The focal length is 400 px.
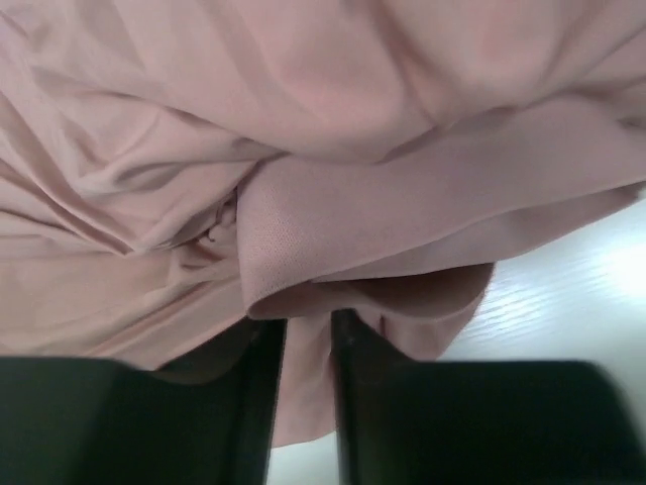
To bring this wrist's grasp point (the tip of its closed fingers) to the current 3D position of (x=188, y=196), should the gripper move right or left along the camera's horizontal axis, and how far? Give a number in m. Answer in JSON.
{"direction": "left", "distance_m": 0.035}

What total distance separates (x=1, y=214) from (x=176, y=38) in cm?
10.0

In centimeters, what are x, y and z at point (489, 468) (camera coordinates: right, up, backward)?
(1.2, -1.6, -2.9)

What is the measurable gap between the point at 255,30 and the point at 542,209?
0.344 ft

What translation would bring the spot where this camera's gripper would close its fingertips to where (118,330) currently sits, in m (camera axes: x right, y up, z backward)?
(-0.076, -0.017, -0.009)

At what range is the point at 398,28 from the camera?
0.090 metres

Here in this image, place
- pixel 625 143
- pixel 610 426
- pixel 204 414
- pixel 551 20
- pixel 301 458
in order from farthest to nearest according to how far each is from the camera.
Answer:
1. pixel 301 458
2. pixel 625 143
3. pixel 551 20
4. pixel 204 414
5. pixel 610 426

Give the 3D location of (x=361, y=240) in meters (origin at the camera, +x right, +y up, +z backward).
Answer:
(0.010, 0.001, -0.106)

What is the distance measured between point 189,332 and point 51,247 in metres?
0.061

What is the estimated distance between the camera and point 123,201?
127 millimetres

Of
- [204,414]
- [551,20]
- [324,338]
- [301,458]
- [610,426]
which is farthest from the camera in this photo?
[301,458]

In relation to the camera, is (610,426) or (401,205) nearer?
(610,426)

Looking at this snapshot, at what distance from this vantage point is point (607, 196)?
0.138 meters

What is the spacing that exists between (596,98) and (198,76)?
0.372 feet

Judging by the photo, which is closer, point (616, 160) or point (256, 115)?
point (256, 115)

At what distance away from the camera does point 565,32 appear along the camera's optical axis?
0.313ft

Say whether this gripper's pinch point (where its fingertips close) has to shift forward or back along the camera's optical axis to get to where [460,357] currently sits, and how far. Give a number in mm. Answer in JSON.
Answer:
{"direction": "forward", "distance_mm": 38}

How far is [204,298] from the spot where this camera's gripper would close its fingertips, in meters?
0.040

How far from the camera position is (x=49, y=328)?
0.160 metres

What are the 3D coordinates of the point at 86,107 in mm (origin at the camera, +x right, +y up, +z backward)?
(-69, 40, -114)

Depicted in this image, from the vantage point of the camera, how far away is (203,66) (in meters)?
0.096

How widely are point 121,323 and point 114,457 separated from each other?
0.438ft

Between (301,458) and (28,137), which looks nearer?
(28,137)

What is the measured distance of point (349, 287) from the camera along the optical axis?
12.1 centimetres

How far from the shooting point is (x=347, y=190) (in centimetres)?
10.6

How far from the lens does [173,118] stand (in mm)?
106

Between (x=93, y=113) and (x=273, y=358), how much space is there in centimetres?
8.8
